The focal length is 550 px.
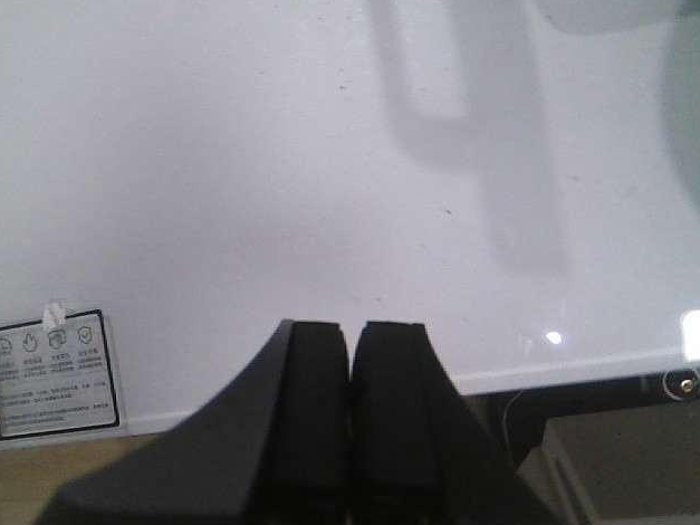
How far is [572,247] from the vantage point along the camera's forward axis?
0.269 m

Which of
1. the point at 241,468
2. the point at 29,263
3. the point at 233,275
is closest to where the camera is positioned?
the point at 241,468

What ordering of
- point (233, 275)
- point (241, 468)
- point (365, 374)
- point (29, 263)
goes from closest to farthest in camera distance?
point (241, 468) < point (365, 374) < point (233, 275) < point (29, 263)

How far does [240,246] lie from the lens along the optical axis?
12.16 inches

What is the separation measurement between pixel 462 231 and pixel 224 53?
0.546 feet

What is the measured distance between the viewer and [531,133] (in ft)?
0.887

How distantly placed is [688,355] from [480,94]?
0.159 metres

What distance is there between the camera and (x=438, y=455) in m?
0.077

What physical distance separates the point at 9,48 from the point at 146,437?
0.835ft

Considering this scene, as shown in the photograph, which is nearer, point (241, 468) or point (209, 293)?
point (241, 468)

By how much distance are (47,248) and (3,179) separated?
0.054 metres

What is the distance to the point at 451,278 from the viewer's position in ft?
0.927

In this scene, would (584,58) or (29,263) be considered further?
(29,263)

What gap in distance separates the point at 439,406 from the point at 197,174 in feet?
0.846

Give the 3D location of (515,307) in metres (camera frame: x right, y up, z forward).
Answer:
(0.083, -0.023, 0.276)

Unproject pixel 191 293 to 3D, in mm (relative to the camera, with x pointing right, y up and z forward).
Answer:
(-91, -17, 317)

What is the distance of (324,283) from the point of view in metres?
0.298

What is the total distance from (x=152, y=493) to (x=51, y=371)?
0.324m

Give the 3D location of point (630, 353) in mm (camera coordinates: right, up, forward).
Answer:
(134, -43, 265)

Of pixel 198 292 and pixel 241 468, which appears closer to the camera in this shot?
pixel 241 468

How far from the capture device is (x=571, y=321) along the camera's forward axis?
0.270 metres

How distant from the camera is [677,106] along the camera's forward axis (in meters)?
0.255

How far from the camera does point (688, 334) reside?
0.259 metres
